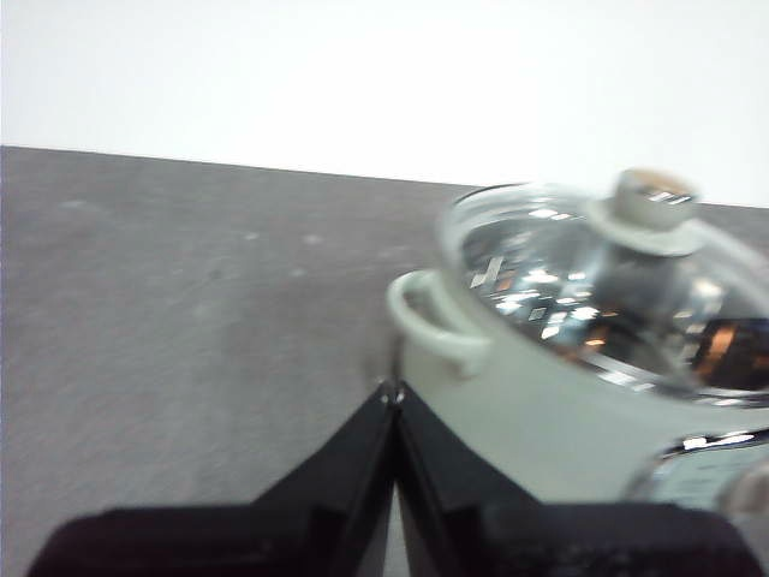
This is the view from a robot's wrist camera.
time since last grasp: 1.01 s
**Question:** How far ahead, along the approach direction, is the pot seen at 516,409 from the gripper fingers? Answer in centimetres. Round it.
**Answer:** 13

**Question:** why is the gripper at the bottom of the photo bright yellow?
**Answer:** it's not yellow, it's black

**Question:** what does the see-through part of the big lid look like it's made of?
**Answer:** it looks like it's made of glass.

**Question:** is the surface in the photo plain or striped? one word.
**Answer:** plain

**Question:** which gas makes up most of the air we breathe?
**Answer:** nitrogen

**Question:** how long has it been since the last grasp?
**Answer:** it's been 1.01 s since the last grasp.

